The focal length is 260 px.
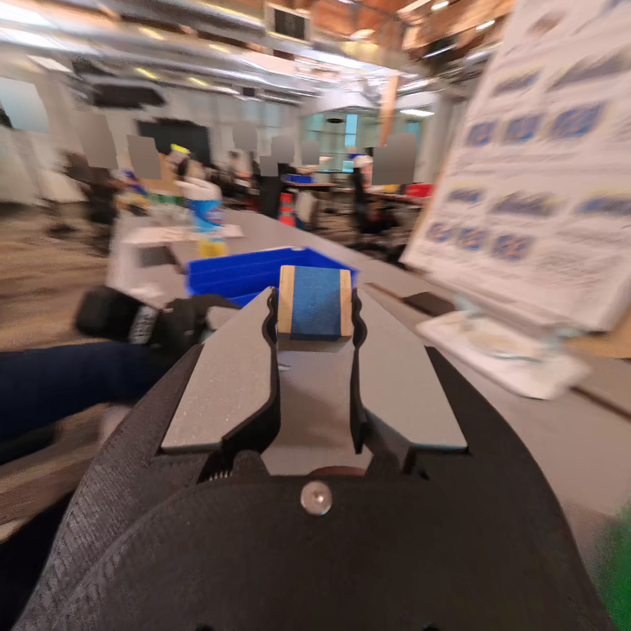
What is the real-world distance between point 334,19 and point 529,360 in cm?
594.4

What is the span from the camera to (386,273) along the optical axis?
80.2 cm

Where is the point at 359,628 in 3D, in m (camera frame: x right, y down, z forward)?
(0.006, 0.043, 0.036)

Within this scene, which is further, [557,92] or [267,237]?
[267,237]

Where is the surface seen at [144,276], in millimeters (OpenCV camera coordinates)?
(-478, -108, 738)

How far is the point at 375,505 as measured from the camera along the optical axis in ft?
0.159

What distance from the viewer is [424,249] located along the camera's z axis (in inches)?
18.28

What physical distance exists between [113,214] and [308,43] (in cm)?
384.8

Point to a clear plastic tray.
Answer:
(502, 348)

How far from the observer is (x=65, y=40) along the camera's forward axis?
4.031 meters

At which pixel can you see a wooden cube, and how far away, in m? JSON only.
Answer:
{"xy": [314, 304], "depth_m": 0.136}

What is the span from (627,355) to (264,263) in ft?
1.927

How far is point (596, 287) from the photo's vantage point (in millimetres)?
289

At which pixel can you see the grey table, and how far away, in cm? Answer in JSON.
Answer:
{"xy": [565, 453], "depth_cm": 30.8}

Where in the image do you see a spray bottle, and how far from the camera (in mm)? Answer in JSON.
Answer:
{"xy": [204, 211], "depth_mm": 770}

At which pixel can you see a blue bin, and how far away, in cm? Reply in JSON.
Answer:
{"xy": [239, 273], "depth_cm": 60.3}

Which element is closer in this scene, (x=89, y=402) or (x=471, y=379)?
(x=89, y=402)

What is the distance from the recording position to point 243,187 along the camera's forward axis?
16.338 ft

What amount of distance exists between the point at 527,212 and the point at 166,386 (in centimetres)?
44.7

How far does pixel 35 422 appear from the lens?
0.320 meters

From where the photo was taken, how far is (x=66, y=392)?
0.324 meters

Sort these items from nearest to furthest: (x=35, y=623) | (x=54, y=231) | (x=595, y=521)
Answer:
(x=35, y=623), (x=595, y=521), (x=54, y=231)
